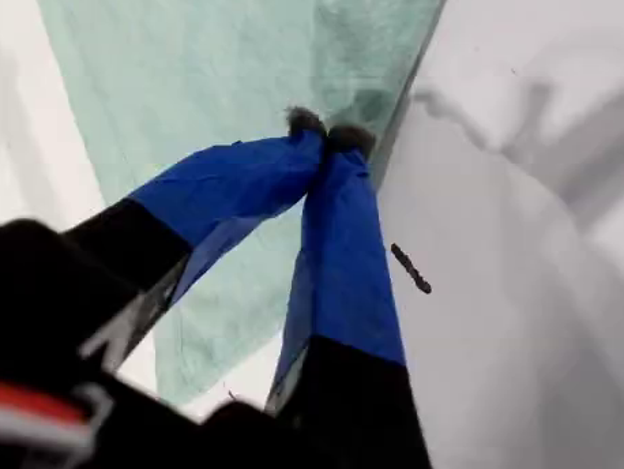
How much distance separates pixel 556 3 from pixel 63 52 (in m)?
0.30

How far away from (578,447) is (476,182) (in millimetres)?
88

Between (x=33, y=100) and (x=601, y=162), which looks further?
(x=33, y=100)

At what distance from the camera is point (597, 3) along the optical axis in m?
0.19

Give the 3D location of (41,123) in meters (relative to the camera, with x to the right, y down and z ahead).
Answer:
(-0.177, -0.073, 0.437)

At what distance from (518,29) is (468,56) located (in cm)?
1.9

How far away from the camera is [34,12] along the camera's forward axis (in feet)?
1.41

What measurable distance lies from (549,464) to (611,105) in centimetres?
11.2

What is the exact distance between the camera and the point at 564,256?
0.20m

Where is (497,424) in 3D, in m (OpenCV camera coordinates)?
(0.062, 0.063, 0.226)

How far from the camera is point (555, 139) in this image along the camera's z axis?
0.20 meters

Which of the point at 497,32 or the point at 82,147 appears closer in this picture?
the point at 497,32

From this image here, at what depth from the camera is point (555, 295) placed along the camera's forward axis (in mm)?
208

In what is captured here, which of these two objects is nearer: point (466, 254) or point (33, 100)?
point (466, 254)

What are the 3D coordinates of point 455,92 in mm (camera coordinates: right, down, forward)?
(49, -48, 225)

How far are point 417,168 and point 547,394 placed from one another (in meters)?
0.09

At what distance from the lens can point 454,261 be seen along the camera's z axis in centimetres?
23.2

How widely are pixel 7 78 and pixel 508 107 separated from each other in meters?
0.38

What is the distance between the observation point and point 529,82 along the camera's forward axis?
207 millimetres

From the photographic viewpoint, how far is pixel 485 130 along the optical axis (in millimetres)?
219

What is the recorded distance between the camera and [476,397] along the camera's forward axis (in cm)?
23.1
